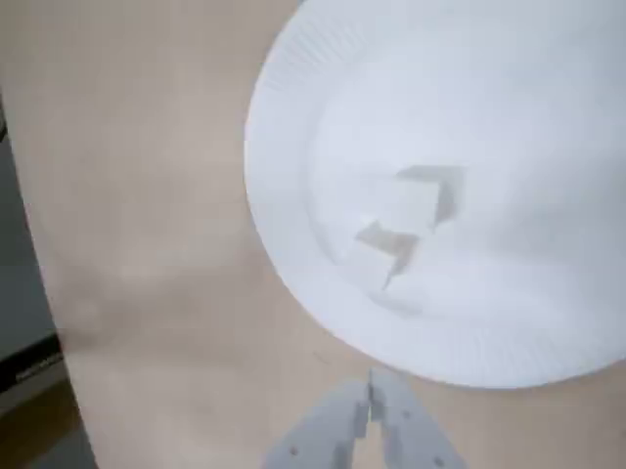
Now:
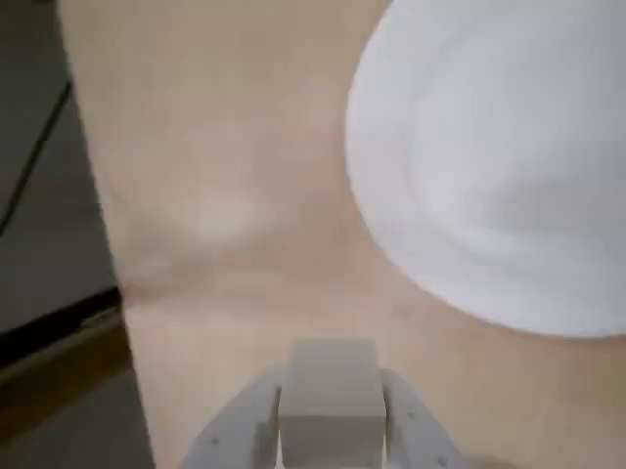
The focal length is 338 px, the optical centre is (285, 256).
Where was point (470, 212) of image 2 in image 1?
[377, 257]
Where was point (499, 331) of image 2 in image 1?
[426, 378]
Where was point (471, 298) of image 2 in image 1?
[386, 348]
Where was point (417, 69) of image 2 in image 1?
[305, 113]
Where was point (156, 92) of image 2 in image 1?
[70, 135]
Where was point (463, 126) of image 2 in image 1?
[357, 170]
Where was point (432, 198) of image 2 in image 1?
[339, 243]
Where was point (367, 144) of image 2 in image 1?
[268, 189]
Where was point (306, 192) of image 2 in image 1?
[225, 235]
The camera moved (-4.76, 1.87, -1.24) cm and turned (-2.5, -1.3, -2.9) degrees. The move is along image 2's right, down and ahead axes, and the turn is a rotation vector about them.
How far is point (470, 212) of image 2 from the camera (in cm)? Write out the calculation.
Same point in image 1: (377, 257)
Lens distortion: small
Without the rotation = (377, 257) rotated by (2.5, 1.3, 2.9) degrees = (386, 247)
Parallax in x = 386 − 470 = -84 px
Pixels from centre = 386 − 285 = 101 px
Depth = (focal length × move right − pixels from centre × move ahead) ÷ parallax = (338 × (-4.76) − 101 × (-1.24)) ÷ (-84) = (-1608.88 − (-125.24)) ÷ (-84) = -1483.64 ÷ (-84) = 17.7 cm
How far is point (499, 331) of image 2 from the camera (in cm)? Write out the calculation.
Same point in image 1: (426, 378)
Lens distortion: small
Without the rotation = (426, 378) rotated by (2.5, 1.3, 2.9) degrees = (427, 370)
Parallax in x = 427 − 499 = -72 px
Pixels from centre = 427 − 285 = 142 px
Depth = (focal length × move right − pixels from centre × move ahead) ÷ parallax = (338 × (-4.76) − 142 × (-1.24)) ÷ (-72) = (-1608.88 − (-176.08)) ÷ (-72) = -1432.8 ÷ (-72) = 19.9 cm
